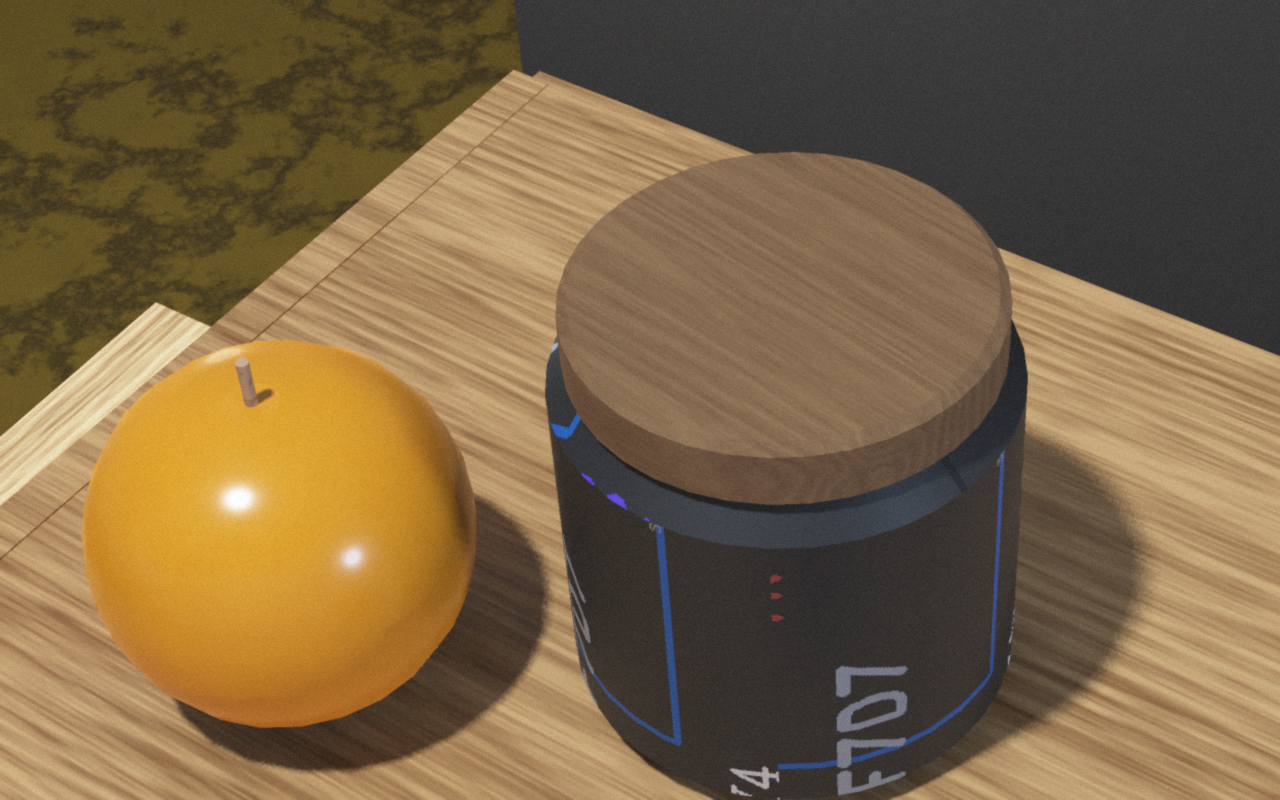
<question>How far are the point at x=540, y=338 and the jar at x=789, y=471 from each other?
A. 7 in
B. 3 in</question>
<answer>A.</answer>
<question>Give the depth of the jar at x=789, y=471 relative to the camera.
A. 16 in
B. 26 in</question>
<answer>A.</answer>
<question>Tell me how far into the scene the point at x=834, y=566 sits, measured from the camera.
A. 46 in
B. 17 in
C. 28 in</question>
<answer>B.</answer>
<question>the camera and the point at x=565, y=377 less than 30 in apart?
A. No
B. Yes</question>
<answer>B.</answer>
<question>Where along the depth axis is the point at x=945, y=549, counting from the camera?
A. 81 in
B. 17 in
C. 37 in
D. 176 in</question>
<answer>B.</answer>
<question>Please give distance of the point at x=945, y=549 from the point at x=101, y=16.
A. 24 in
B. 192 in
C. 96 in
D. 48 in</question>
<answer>C.</answer>
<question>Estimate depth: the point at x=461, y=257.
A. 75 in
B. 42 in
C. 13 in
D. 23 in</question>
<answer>D.</answer>
